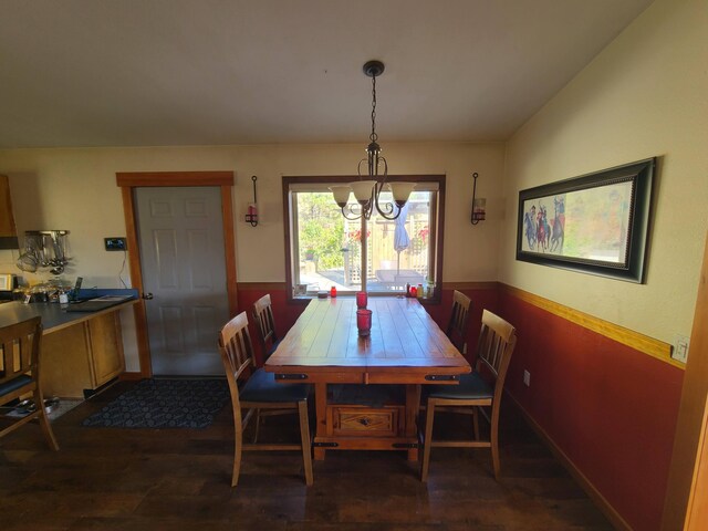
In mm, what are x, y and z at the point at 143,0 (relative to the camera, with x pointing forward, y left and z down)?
(1117, 857, -1077)

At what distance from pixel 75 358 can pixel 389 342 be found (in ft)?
9.32

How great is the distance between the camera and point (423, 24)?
124 centimetres

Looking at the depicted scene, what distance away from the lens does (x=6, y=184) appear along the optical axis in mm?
2602

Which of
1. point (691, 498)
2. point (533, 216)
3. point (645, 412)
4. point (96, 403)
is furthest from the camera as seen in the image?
point (96, 403)

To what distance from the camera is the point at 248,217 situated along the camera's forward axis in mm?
2605

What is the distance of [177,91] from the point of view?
1727 mm

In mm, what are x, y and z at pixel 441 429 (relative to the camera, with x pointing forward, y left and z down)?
(2070, -662, 1237)

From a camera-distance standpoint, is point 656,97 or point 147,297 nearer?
point 656,97

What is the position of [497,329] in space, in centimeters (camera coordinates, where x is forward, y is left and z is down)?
(165, -86, 38)

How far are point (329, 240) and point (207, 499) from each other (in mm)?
2084

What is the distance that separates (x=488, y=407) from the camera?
2205 mm

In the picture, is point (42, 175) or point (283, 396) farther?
point (42, 175)

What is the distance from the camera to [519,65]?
152 cm

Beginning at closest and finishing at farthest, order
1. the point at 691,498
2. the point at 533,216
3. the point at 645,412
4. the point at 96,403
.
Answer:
1. the point at 691,498
2. the point at 645,412
3. the point at 533,216
4. the point at 96,403

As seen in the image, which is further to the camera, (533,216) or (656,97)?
(533,216)

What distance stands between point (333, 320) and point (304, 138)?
1.62 m

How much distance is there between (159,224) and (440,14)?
2.81 metres

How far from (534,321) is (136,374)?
374 centimetres

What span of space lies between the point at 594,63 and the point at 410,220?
62.8 inches

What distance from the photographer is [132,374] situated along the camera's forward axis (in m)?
2.82

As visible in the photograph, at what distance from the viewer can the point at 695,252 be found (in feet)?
3.45

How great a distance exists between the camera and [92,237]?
2703 millimetres
